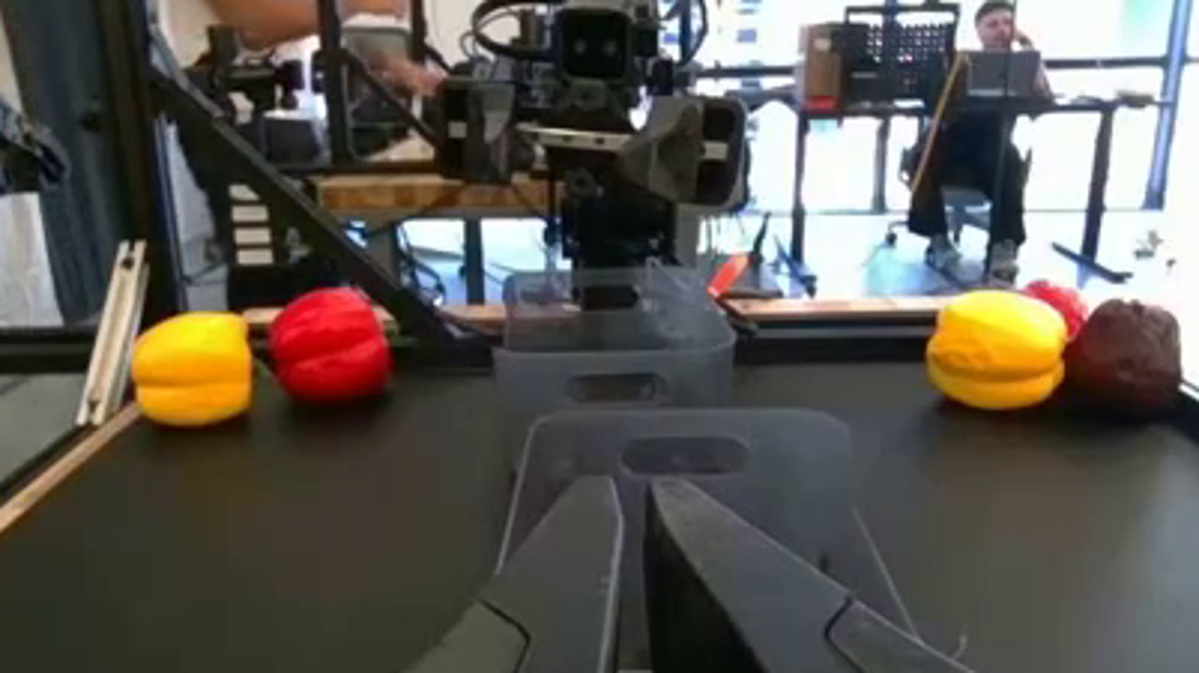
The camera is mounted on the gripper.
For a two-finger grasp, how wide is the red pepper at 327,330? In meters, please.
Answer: 0.082
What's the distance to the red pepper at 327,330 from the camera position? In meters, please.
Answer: 0.712
